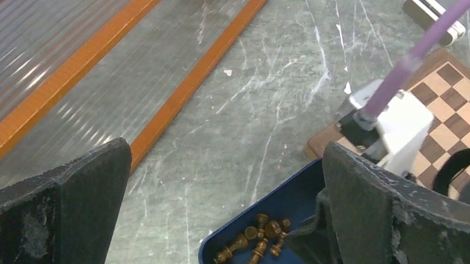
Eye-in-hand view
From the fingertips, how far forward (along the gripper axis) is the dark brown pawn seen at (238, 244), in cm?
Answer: About 3.3 cm.
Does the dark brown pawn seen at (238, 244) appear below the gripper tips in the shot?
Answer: Yes.
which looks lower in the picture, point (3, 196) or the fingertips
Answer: Point (3, 196).
